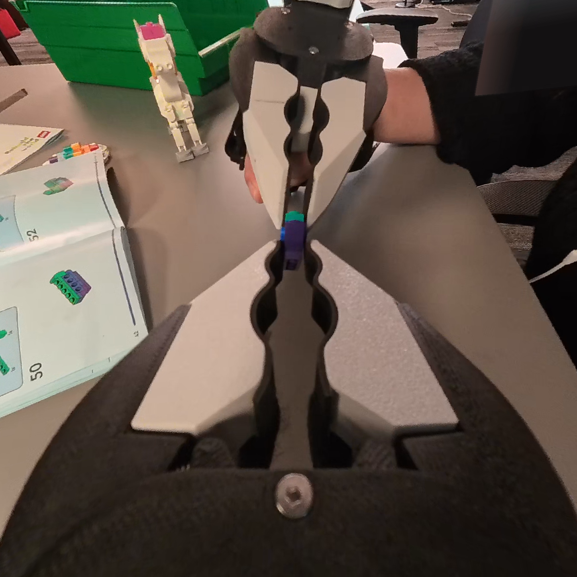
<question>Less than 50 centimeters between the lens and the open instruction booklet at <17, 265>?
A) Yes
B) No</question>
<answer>A</answer>
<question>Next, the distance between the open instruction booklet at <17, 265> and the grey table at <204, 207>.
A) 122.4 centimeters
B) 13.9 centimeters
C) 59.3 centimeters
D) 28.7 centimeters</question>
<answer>B</answer>
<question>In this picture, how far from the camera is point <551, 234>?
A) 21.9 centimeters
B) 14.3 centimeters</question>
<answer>A</answer>
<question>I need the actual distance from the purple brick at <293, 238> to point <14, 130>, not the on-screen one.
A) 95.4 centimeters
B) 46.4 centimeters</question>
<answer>B</answer>
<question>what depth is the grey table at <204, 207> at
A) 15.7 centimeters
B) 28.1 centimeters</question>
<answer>B</answer>
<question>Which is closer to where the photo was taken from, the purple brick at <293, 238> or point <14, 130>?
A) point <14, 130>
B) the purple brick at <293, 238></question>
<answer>B</answer>
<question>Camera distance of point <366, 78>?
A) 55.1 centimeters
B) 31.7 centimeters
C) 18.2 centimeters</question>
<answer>C</answer>
